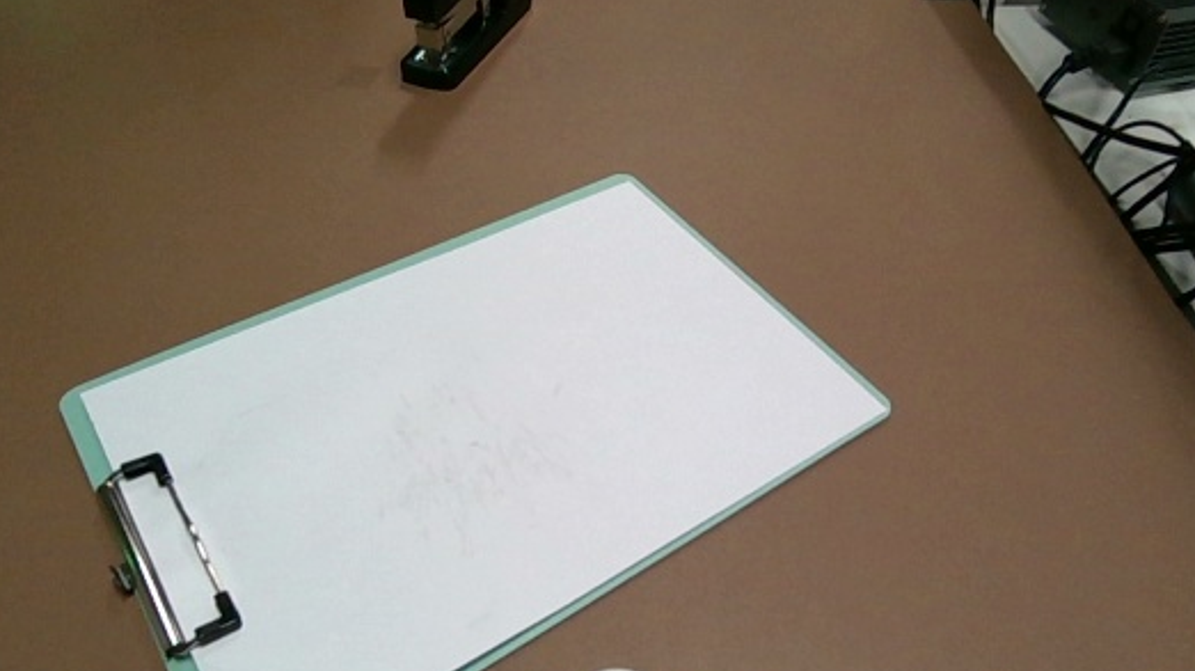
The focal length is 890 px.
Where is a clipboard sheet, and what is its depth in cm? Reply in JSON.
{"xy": [429, 456], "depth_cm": 38.0}
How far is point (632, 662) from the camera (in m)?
0.328
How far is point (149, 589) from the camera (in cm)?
32.8
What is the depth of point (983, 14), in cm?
69.6
